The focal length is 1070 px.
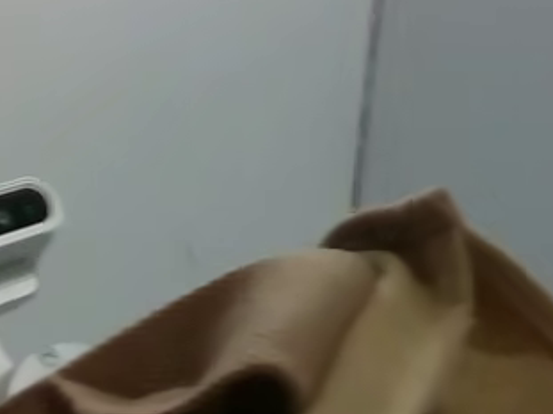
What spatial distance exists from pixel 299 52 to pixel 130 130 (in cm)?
18.3

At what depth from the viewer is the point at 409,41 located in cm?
96.8

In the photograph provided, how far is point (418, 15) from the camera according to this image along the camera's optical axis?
0.963 meters

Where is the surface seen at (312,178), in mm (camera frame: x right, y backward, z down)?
(32, -976, -26)

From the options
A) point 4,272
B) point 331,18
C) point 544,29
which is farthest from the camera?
point 331,18

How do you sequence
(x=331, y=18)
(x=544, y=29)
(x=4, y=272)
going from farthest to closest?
(x=331, y=18)
(x=544, y=29)
(x=4, y=272)

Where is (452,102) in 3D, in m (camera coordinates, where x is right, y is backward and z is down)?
(0.145, -0.899, -0.086)

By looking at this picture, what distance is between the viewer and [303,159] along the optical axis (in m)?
0.973

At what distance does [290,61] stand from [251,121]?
0.230 ft

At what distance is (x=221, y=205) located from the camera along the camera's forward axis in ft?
3.054

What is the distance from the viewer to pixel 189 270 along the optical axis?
2.989 ft

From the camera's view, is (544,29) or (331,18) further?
(331,18)

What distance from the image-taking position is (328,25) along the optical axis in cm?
100.1

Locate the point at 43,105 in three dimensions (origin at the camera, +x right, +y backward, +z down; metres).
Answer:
(-0.186, -0.864, -0.081)

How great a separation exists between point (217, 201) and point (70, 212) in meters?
0.132

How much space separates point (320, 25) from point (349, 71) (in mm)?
50

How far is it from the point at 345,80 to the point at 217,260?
8.40 inches

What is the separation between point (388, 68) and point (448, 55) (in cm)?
8.2

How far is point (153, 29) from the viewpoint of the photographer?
91.7cm

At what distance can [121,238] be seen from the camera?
34.81 inches

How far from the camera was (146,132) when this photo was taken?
35.60 inches

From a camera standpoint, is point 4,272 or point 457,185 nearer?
point 4,272
